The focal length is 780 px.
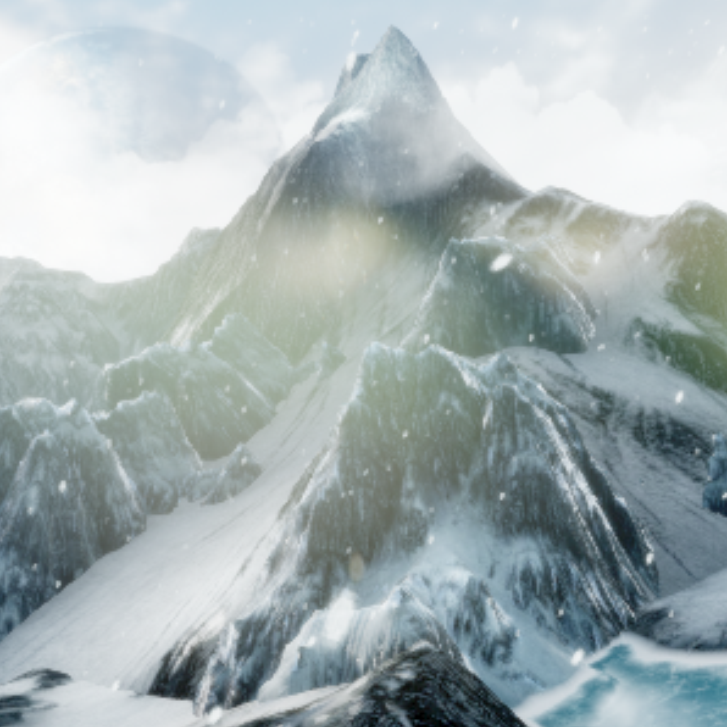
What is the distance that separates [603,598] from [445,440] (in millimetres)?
4700

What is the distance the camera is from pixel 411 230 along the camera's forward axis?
40145 mm

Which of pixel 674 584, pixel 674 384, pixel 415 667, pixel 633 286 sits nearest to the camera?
pixel 415 667

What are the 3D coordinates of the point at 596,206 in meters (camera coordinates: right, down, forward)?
(10.37, -6.97, 32.81)

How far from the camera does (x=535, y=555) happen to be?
1356 centimetres

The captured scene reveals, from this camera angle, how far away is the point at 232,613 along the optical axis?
15.7 m

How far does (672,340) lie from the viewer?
22.3 metres

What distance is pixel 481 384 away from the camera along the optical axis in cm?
1832

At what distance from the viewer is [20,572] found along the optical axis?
21.8m

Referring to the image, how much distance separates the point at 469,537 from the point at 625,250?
18934 millimetres

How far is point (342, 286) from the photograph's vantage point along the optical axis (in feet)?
127

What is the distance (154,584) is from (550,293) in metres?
13.6

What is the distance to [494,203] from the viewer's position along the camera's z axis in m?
37.3

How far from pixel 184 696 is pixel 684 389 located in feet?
45.4

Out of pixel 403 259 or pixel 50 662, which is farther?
pixel 403 259

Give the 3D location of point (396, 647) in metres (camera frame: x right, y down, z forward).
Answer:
(0.51, 3.54, 10.57)

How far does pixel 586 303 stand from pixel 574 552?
42.1 feet

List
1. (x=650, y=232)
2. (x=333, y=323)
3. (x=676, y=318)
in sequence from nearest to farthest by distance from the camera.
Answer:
(x=676, y=318), (x=650, y=232), (x=333, y=323)

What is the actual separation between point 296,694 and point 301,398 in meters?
21.6

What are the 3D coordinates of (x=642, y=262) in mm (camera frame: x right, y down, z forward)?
(10361, -3753, 27442)

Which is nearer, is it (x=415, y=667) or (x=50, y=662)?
(x=415, y=667)

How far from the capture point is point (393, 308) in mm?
35005

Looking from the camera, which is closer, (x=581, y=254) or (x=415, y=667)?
(x=415, y=667)
